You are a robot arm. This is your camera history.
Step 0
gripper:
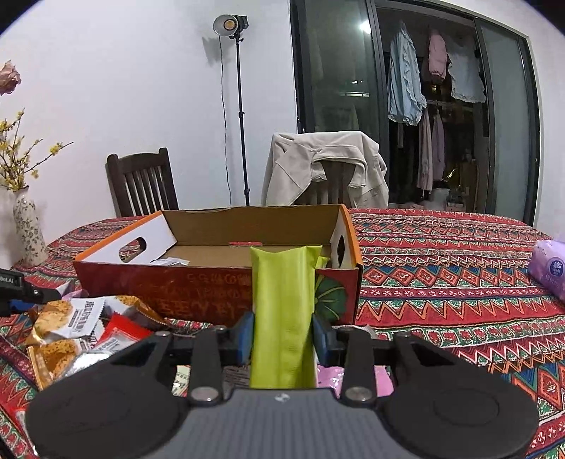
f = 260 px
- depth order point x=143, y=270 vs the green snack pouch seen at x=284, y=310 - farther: point x=143, y=270
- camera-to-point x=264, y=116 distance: 168.5 centimeters
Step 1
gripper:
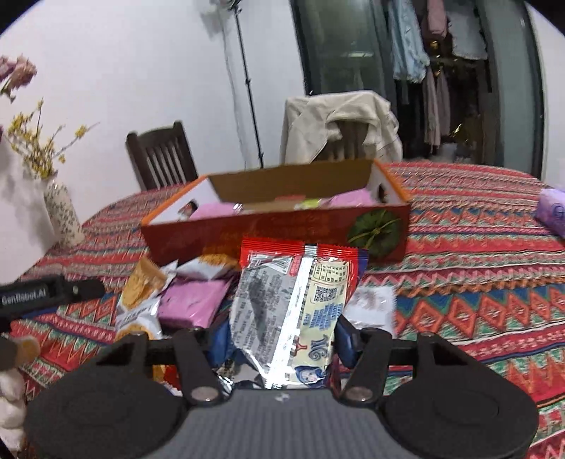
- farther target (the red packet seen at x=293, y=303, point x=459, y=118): point x=459, y=118
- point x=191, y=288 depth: 25.0 centimeters
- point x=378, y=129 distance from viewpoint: 102.3 centimeters
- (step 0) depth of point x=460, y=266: 32.5 centimeters
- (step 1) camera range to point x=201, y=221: 28.0 centimeters
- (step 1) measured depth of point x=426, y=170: 56.6 centimeters
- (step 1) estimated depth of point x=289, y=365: 11.3 centimeters
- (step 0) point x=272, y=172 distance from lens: 117.5 centimeters
